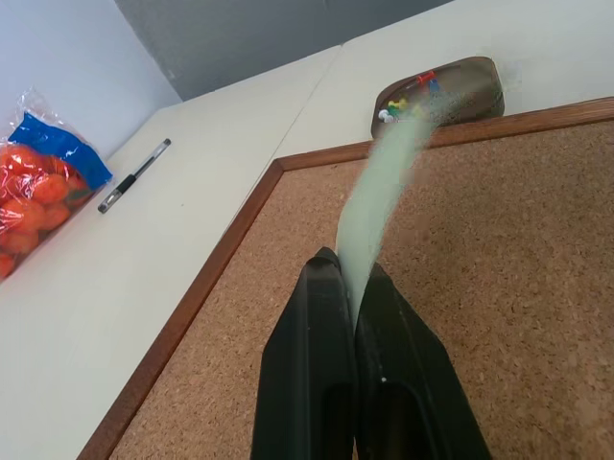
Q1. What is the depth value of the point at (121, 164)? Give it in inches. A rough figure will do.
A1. Estimated at 23 inches.

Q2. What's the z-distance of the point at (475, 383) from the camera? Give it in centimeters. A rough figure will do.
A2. Close to 12 centimeters.

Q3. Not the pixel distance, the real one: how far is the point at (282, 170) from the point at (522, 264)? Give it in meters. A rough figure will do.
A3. 0.19 meters or so.

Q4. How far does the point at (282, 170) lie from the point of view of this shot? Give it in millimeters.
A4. I'd estimate 289 millimeters.

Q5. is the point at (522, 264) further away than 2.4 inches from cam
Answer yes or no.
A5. yes

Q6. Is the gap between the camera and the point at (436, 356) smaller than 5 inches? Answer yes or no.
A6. yes

